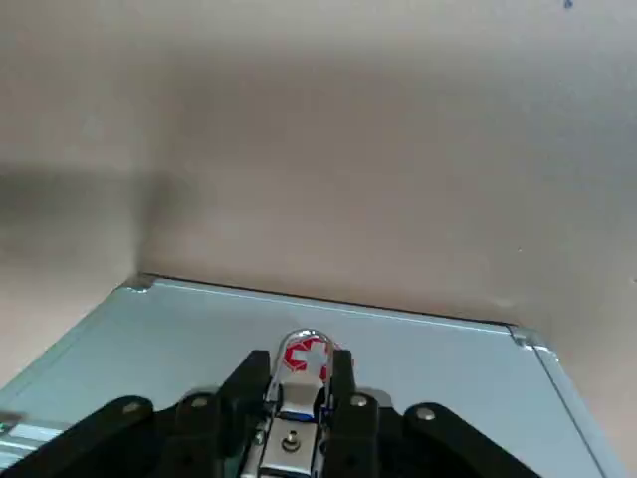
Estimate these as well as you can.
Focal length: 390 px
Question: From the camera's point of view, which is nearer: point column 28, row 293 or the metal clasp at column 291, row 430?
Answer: the metal clasp at column 291, row 430

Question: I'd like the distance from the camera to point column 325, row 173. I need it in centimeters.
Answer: 19.9 cm

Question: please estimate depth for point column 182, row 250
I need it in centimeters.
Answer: 23.1 cm

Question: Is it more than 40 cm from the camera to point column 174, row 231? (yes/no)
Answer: no

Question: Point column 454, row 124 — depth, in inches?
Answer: 7.1 in

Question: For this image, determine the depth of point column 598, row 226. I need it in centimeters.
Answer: 19.1 cm

